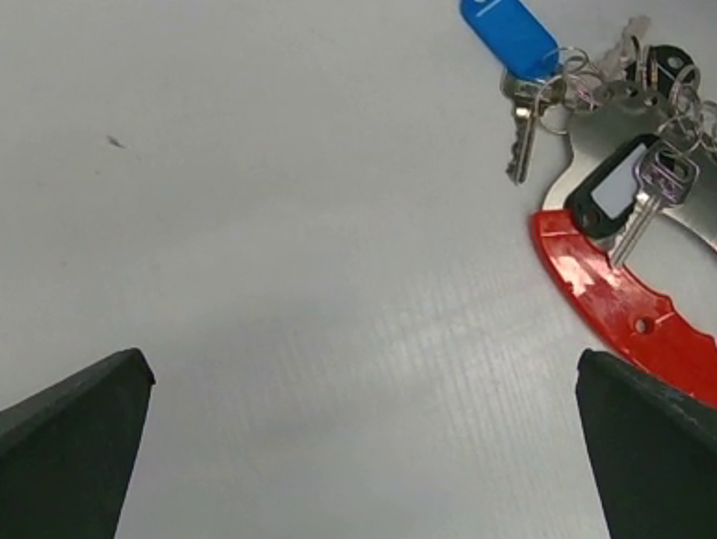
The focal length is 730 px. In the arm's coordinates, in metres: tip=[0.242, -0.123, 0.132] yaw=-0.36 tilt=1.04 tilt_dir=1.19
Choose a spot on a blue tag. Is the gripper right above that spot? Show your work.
Blue tag: at (498, 17)
Spot straight below the gripper: (354, 379)
Gap right in the picture ≈ 0.058 m
Gap up in the picture ≈ 0.142 m
Picture right, in the arm's axes = (cos(yaw), sin(yaw)) = (cos(-0.36), sin(-0.36)) = (0.936, -0.352)
Picture up, in the arm's axes = (-sin(yaw), cos(yaw)) = (0.352, 0.936)
Move = gap right × picture right + gap up × picture up = 0.058 × (0.936, -0.352) + 0.142 × (0.352, 0.936) = (0.104, 0.112) m
New position = tip + move = (0.242, -0.123) + (0.104, 0.112) = (0.346, -0.011) m
Distance to move = √(0.104² + 0.112²) = 0.153 m
Lined up (within 0.02 m)? 0.153 ≥ 0.02, so no
